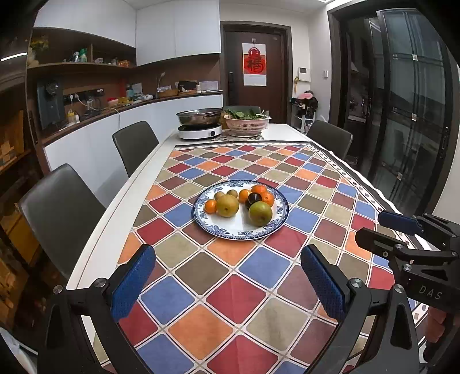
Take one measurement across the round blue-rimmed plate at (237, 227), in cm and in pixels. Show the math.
Physical size ~ 21.9 cm
Opposite edges: (192, 210), (288, 210)
Size in the image = 288 - 192 = 96 px
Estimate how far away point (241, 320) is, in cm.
20.3
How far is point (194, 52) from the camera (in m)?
1.482
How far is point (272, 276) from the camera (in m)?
0.264
